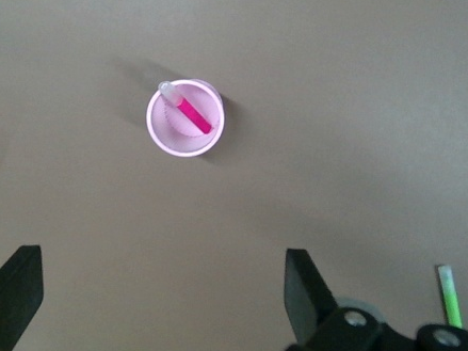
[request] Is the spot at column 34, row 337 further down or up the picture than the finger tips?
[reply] down
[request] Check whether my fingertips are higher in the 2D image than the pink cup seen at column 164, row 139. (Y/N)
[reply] N
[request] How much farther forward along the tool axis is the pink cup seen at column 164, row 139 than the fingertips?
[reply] 34.7 cm
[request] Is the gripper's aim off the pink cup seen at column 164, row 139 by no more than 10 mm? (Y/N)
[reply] N
